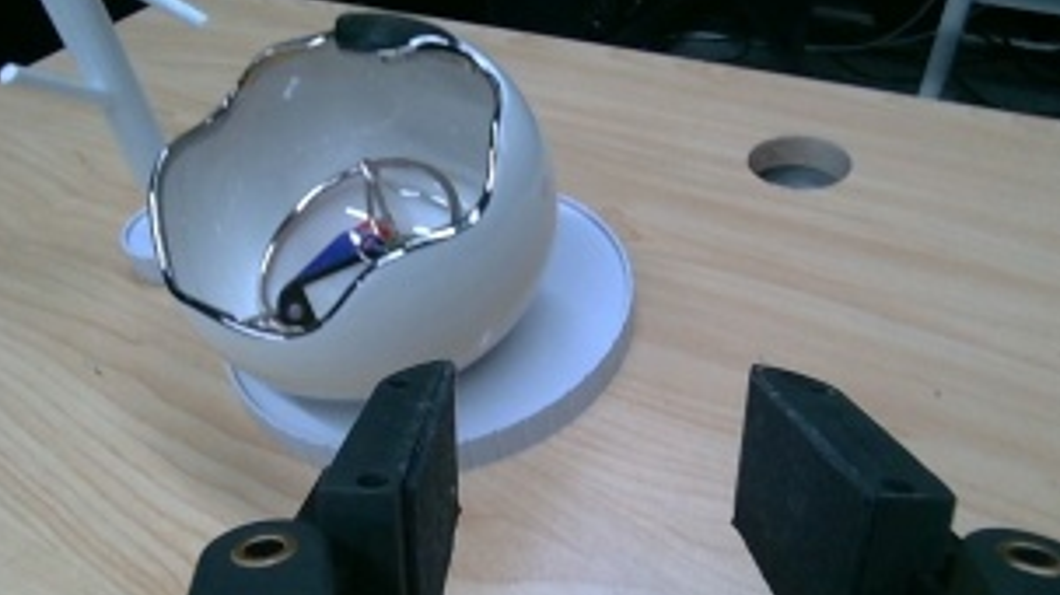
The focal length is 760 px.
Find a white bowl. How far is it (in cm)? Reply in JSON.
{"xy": [351, 197], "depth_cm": 30.5}
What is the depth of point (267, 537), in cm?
7.1
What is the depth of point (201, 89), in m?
0.50
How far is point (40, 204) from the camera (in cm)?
42.3
